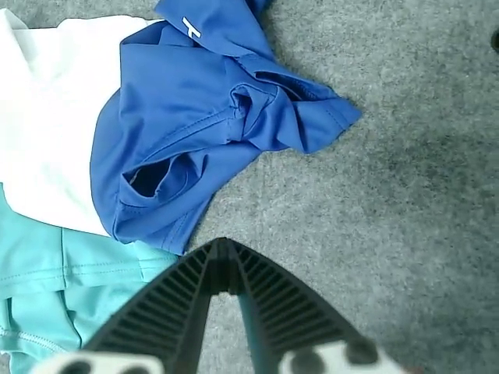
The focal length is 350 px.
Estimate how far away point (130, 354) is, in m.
0.08
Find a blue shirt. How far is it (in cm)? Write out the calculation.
Location: (205, 100)
Edges: (93, 198), (271, 50)
Span in the image = √((271 − 93)² + (198 − 50)²) = 231 px
Real span ≈ 17.1 cm
Distance from the camera = focal length × real span ÷ span in the image = 350 × 17.1 ÷ 231 = 25.9 cm
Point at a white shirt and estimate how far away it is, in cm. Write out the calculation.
Location: (59, 72)
Edges: (33, 218), (76, 19)
Span in the image = √((76 − 33)² + (218 − 19)²) = 204 px
Real span ≈ 18.2 cm
Distance from the camera = focal length × real span ÷ span in the image = 350 × 18.2 ÷ 204 = 31.2 cm
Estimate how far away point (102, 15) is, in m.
0.33
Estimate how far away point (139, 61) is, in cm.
25.9
